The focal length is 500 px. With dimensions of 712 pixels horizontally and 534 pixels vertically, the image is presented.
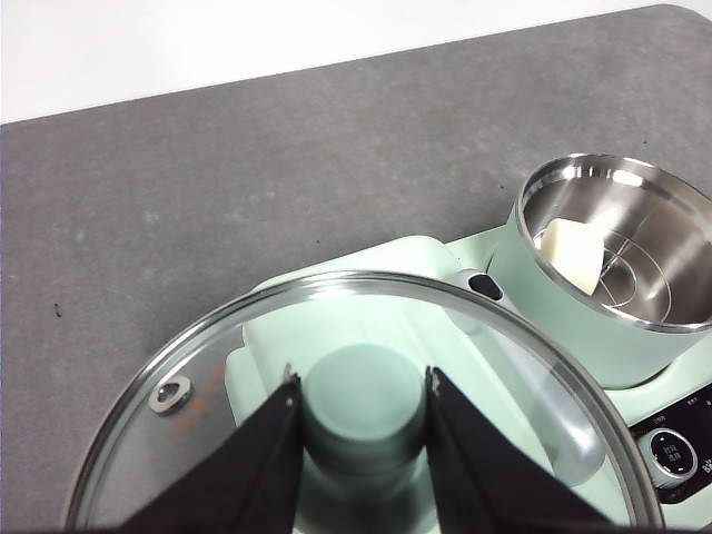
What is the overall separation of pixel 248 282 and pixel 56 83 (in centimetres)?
32.8

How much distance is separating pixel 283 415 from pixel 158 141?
21.33 inches

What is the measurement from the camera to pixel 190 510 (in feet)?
0.234

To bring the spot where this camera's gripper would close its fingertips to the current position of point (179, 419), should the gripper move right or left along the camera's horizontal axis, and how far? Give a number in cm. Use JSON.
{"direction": "left", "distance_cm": 6.1}

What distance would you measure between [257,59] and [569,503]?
663 millimetres

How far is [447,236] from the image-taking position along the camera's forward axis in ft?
1.704

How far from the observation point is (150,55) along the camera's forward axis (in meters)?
0.576

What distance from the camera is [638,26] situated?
836 mm

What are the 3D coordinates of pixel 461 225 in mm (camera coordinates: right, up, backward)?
(101, 44, -530)

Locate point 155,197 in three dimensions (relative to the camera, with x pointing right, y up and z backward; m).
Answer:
(-0.212, 0.071, -0.515)

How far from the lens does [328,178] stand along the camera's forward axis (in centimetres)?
55.5

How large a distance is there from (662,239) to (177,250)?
41.6 centimetres

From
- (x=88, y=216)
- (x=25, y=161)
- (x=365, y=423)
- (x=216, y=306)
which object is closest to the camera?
(x=365, y=423)

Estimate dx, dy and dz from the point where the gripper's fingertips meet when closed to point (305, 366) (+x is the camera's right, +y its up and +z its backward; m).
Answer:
(-0.023, -0.008, -0.068)

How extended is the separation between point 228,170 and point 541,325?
366 millimetres

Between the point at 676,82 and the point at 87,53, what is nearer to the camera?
the point at 87,53

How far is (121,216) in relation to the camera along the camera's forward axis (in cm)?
49.6

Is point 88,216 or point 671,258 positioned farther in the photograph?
point 88,216

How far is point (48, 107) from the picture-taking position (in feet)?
1.872

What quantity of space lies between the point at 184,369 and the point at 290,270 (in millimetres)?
306

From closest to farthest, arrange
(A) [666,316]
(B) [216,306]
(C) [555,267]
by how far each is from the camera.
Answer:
(C) [555,267] < (A) [666,316] < (B) [216,306]

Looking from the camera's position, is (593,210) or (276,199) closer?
(593,210)

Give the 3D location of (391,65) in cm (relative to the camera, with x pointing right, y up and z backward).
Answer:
(3.7, 28.2, -70.5)

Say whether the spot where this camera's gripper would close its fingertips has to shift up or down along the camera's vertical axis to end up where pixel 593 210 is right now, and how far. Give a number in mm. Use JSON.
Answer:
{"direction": "up", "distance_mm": 74}

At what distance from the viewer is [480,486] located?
7.5cm

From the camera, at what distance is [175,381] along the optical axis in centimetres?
16.7

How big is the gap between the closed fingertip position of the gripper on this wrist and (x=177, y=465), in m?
0.077
